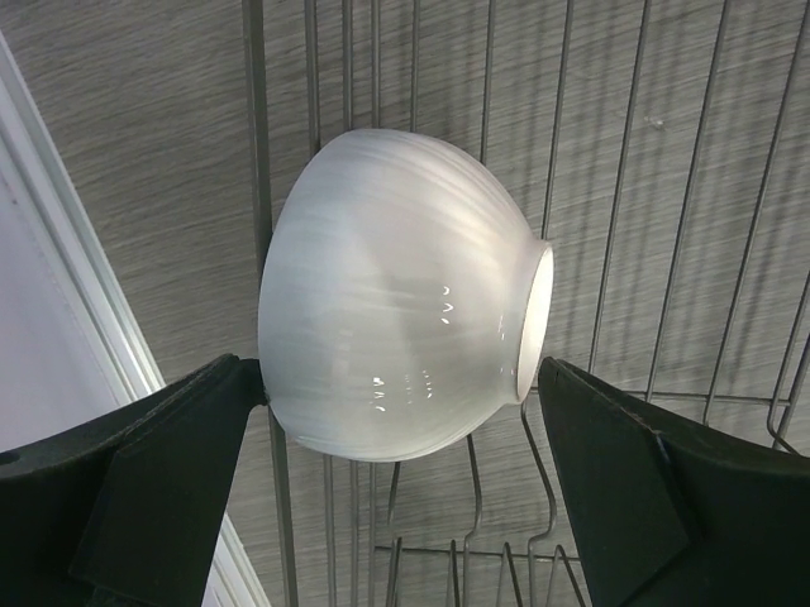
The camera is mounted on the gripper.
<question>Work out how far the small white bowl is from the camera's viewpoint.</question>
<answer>0.14 m.</answer>
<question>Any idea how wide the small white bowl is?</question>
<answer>0.09 m.</answer>
